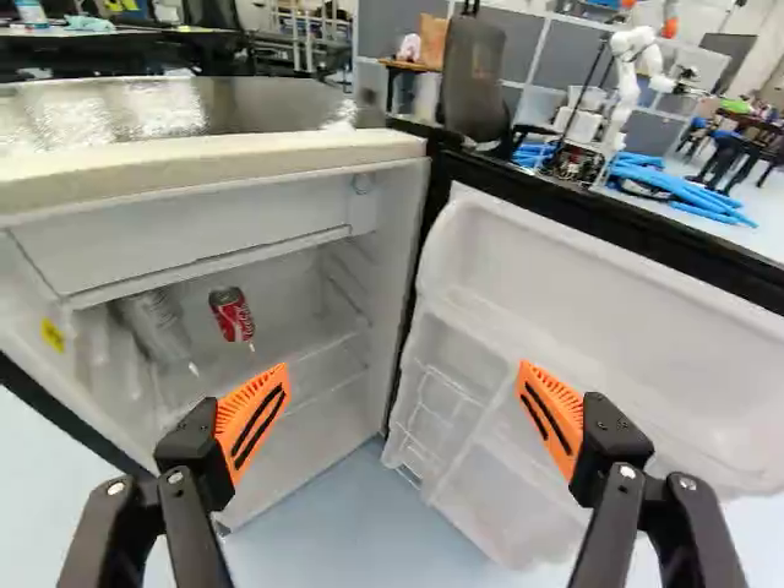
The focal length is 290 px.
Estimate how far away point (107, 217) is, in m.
0.265
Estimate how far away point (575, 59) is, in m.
2.764
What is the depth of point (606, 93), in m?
2.576
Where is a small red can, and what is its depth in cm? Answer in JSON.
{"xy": [227, 300], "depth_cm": 51.5}
